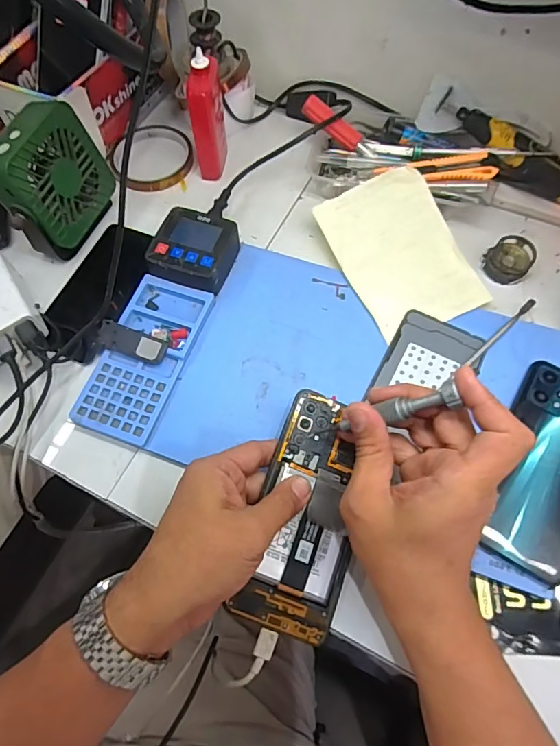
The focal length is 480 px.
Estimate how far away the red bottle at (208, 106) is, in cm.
48.1
